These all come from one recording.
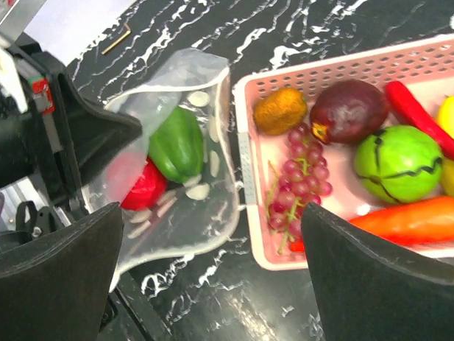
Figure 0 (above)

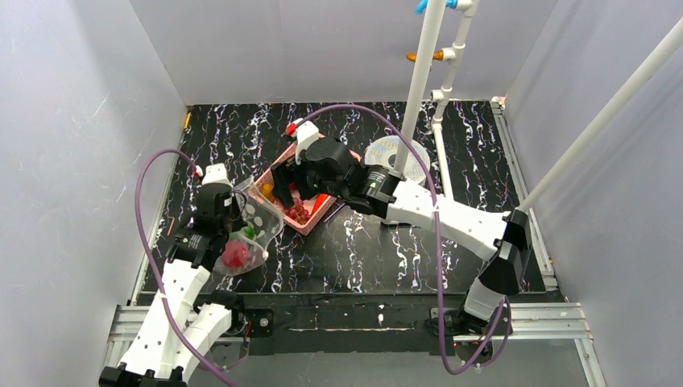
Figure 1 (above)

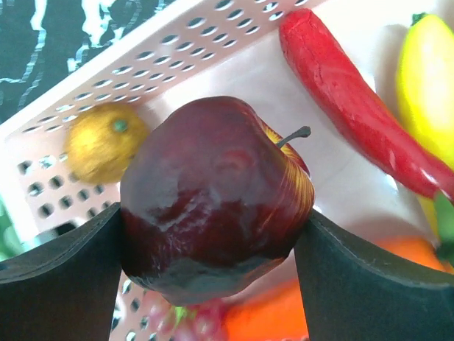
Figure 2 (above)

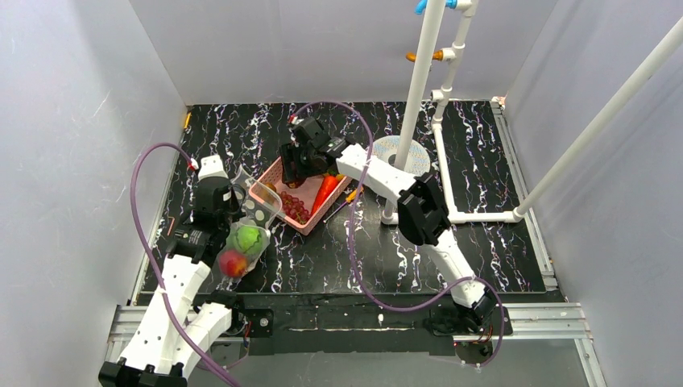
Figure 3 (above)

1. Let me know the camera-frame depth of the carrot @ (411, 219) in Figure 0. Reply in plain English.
Around 31.2cm.
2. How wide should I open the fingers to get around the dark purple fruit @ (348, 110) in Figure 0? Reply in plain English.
Just about 6.9cm.
